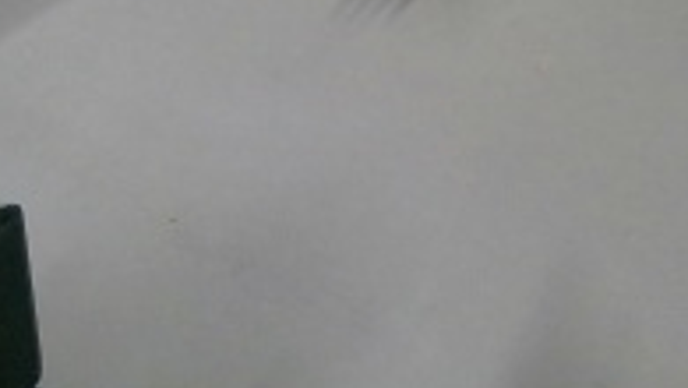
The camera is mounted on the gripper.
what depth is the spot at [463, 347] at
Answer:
14.7 cm or so.
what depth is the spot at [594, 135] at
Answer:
19.0 cm or so.
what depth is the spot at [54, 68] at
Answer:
18.1 cm or so.
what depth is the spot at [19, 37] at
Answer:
18.7 cm or so.
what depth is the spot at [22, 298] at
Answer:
8.2 cm or so.
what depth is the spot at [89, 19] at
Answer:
19.5 cm or so.
